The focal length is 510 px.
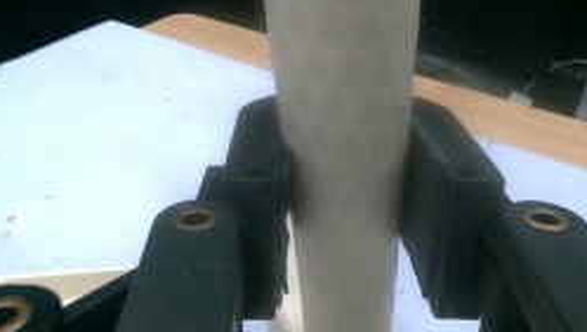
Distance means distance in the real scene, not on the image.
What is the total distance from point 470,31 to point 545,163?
1.560 metres

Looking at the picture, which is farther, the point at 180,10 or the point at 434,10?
the point at 434,10

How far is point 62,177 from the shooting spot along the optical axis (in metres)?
0.322

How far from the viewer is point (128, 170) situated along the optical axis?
12.88 inches

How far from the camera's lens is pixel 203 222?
0.239 feet

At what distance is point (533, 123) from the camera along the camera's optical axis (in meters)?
0.399

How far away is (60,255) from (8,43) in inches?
40.91

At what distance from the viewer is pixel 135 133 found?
0.361 meters

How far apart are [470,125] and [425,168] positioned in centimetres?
33.4

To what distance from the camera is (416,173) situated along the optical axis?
88 millimetres

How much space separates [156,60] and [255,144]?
39.2cm

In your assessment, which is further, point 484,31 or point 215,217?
point 484,31

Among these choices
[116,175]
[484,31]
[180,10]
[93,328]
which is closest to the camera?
[93,328]

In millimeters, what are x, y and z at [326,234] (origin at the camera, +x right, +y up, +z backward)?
(6, -12, -95)

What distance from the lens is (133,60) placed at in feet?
1.477

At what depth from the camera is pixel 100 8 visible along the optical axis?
1286mm

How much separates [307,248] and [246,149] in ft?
0.085

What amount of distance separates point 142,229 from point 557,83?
160.4 cm

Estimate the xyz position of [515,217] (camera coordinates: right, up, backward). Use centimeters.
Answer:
(3.1, -0.7, -7.1)

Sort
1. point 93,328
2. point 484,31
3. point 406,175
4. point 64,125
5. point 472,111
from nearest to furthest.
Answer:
point 93,328 → point 406,175 → point 64,125 → point 472,111 → point 484,31

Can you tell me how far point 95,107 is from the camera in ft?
1.272

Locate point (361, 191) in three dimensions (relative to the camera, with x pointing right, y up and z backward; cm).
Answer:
(1.2, -0.4, -8.8)
